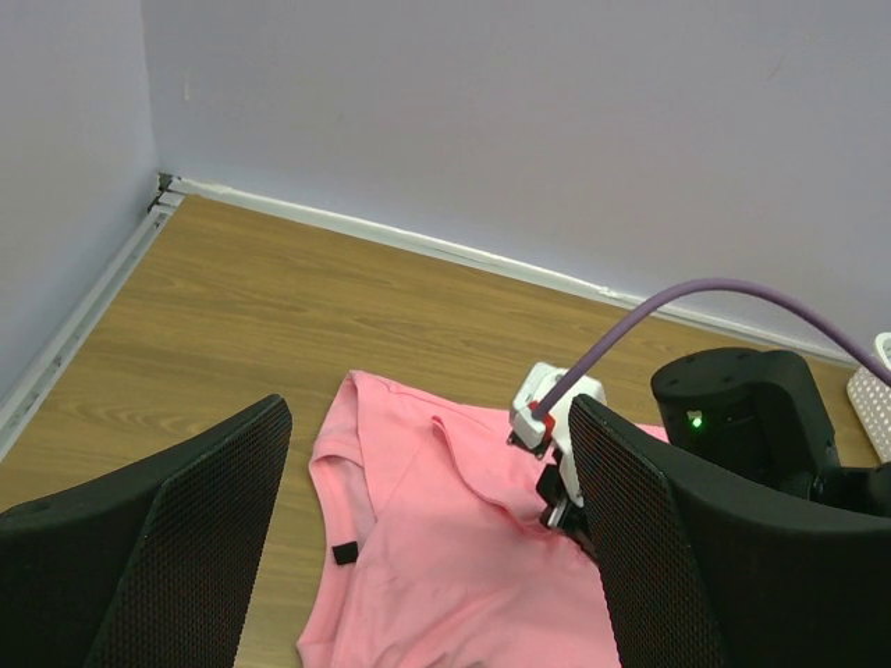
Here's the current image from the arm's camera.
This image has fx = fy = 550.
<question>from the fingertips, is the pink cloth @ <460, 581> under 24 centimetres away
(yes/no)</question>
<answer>No.</answer>
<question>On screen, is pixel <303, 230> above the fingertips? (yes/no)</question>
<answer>Yes.</answer>
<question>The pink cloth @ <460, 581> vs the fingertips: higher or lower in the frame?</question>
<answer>Lower.</answer>
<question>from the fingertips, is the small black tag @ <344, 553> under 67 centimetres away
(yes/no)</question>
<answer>Yes.</answer>
